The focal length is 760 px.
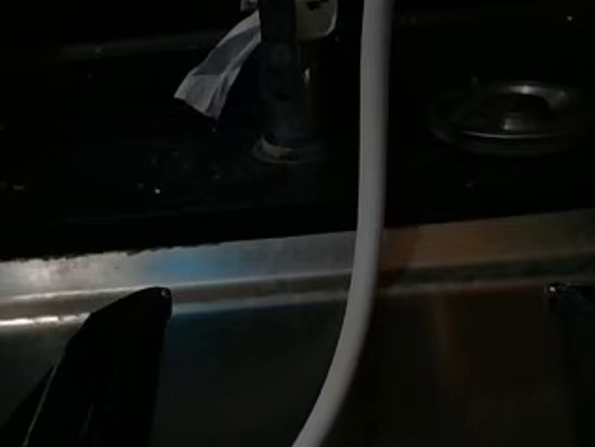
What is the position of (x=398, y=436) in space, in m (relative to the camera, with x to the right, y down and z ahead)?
(0.045, 0.094, 0.341)

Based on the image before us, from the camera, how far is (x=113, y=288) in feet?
1.063

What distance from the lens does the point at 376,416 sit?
1.103 ft

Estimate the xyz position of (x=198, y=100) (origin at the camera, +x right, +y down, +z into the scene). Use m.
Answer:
(-0.039, -0.048, 0.294)

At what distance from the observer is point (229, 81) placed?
11.75 inches

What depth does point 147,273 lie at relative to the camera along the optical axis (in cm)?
32.7

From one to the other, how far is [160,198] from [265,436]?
0.384 feet

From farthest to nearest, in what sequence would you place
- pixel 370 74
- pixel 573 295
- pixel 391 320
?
pixel 391 320 > pixel 370 74 > pixel 573 295

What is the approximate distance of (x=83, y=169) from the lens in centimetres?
36.9

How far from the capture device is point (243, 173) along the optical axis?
0.348 meters

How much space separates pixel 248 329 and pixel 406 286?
69 millimetres

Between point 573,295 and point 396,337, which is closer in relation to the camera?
point 573,295

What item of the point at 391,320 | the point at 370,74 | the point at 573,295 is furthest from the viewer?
the point at 391,320

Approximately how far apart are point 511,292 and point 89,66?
0.235 m

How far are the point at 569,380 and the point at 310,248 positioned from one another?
224 millimetres

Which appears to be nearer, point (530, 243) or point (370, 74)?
point (370, 74)

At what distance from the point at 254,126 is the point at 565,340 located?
28.8 cm

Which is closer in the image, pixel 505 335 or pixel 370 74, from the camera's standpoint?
pixel 370 74

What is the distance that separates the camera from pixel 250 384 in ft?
1.094

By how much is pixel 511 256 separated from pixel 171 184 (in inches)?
6.06

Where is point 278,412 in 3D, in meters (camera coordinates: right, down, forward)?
(-0.008, 0.083, 0.338)

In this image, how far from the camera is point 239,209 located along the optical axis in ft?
1.073

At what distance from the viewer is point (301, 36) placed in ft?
0.938
